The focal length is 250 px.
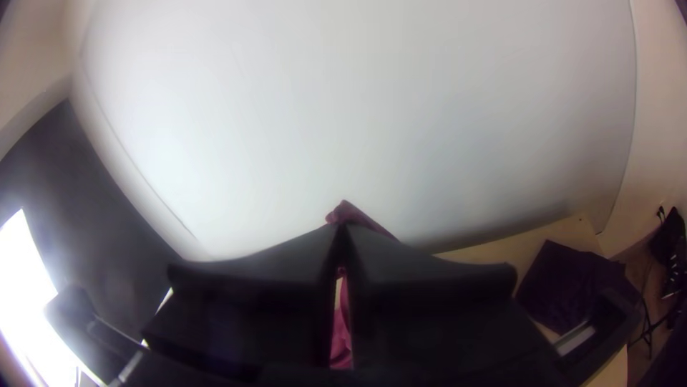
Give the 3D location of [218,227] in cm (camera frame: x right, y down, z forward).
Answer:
(-54.4, 27.4, 94.4)

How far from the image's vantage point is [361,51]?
0.430 metres

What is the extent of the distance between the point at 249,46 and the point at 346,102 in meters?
0.251

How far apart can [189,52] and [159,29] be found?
161 mm

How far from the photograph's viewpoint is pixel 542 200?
0.510m

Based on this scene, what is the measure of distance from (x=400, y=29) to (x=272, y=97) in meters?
0.314

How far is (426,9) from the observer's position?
13.98 inches

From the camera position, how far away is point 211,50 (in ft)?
1.612

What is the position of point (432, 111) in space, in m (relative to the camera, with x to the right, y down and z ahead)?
(0.178, -0.106, 0.465)

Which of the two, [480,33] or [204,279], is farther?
[480,33]

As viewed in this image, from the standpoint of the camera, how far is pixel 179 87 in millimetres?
578

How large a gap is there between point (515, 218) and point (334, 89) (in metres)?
0.596

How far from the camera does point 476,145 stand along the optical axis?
1.579 feet

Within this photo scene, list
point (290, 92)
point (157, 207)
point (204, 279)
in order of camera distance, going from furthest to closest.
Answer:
1. point (157, 207)
2. point (290, 92)
3. point (204, 279)

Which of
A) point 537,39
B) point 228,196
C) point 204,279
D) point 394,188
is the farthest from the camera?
point 228,196

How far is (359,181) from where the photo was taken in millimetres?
609

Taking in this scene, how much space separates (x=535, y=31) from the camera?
12.20 inches

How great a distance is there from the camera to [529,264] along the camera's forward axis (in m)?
0.378

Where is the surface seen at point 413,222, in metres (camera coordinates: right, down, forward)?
(0.191, 0.160, 0.648)

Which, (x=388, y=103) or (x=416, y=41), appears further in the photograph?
(x=388, y=103)

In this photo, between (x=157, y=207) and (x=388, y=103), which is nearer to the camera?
(x=388, y=103)

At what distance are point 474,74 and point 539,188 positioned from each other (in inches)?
14.55

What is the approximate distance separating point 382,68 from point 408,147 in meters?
0.182
